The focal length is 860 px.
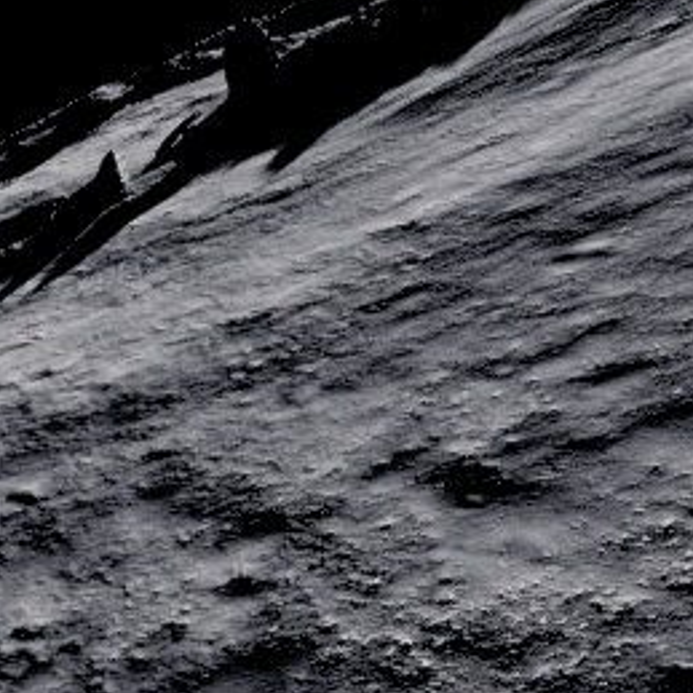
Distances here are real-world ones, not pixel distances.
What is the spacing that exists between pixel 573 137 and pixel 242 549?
12.2 metres

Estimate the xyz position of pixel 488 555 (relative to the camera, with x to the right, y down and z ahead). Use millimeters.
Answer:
(1098, 1718, 7150)

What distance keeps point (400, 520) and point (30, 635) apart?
4.18 m

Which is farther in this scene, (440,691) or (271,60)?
(271,60)

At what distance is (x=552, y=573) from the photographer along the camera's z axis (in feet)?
21.9

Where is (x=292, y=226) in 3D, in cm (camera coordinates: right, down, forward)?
(-152, -294, 2257)

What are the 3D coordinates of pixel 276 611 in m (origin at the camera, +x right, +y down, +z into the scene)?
(-0.62, 2.36, 7.41)

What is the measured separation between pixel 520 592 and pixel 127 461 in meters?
6.83

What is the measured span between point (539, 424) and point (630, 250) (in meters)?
3.77

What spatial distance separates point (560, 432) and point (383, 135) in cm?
2161

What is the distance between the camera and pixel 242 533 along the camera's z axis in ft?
29.2

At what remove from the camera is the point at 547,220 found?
46.6 feet

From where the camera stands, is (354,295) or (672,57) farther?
(672,57)

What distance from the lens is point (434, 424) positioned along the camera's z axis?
9580mm

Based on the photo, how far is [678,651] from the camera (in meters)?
5.63

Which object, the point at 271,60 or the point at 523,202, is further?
the point at 271,60

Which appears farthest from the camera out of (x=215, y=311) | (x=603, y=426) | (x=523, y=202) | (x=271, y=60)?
(x=271, y=60)

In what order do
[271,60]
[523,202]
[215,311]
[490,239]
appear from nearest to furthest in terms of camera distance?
[490,239] < [523,202] < [215,311] < [271,60]

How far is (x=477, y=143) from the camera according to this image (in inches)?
861

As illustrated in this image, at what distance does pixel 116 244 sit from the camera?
3301 cm

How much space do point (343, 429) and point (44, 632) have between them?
4.18 metres

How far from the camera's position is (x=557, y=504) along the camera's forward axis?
7.47 m

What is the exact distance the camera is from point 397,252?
16154 mm
